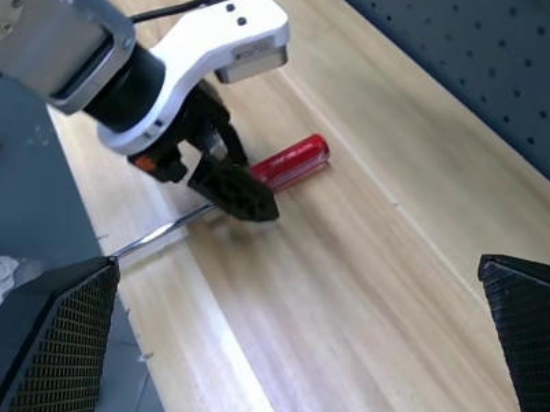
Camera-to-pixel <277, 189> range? 15.4 in
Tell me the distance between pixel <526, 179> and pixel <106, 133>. 11.2 in
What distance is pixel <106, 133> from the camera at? 12.3 in
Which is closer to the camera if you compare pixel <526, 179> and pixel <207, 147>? pixel <207, 147>
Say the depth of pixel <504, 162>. 15.7 in
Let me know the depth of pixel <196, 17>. 12.2 in
